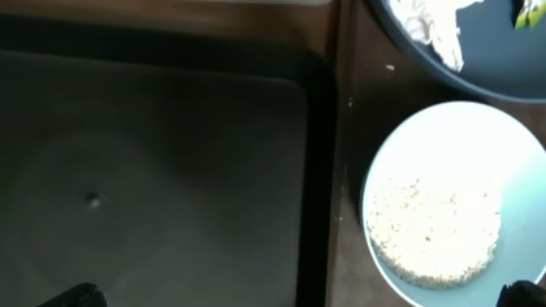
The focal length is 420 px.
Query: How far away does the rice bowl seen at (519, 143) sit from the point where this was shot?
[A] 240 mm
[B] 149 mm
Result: [A] 240 mm
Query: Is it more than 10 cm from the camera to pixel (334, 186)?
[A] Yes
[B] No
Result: [A] Yes
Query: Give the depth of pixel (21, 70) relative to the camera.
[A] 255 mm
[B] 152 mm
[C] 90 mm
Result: [A] 255 mm
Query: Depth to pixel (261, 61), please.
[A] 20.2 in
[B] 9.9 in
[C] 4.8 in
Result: [B] 9.9 in
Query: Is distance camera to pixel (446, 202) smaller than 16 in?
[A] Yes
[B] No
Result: [A] Yes
